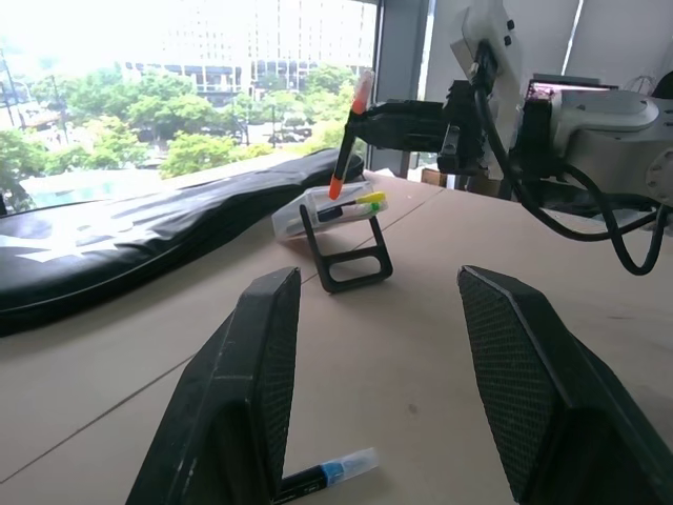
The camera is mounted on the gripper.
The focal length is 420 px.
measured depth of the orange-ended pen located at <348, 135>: 29 cm
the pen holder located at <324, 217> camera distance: 39 cm
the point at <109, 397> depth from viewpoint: 26 cm
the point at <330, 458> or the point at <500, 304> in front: the point at <500, 304>
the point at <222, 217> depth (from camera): 44 cm
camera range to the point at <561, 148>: 25 cm
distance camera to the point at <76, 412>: 25 cm
